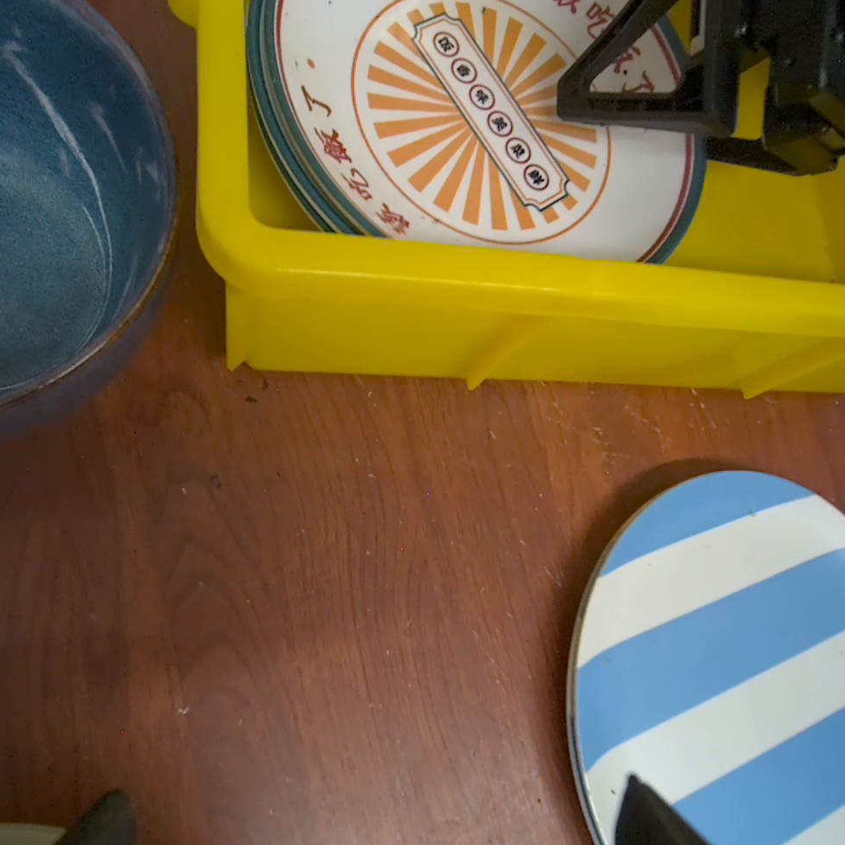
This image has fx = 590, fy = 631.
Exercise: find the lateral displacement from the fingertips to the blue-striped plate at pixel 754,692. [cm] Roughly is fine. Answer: That's 17 cm right.
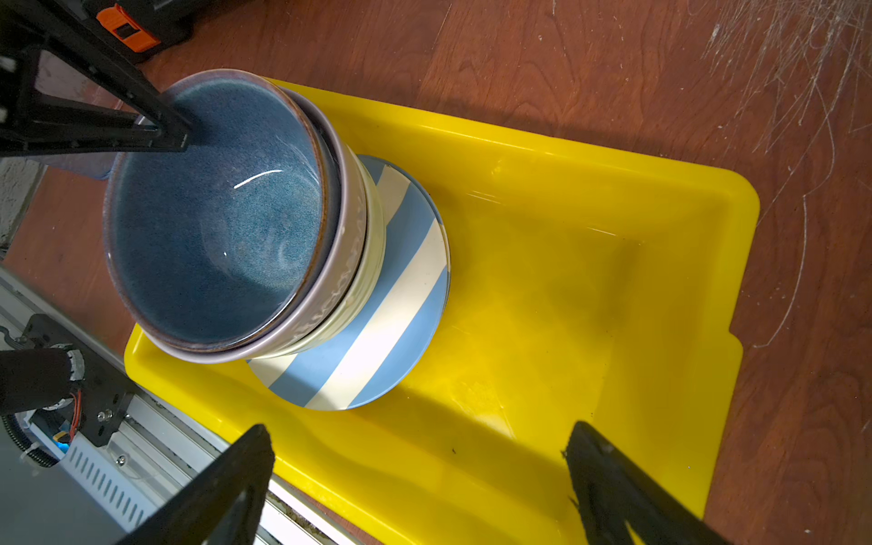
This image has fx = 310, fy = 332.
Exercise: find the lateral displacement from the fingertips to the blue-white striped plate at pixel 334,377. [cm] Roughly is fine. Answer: That's 7 cm left.
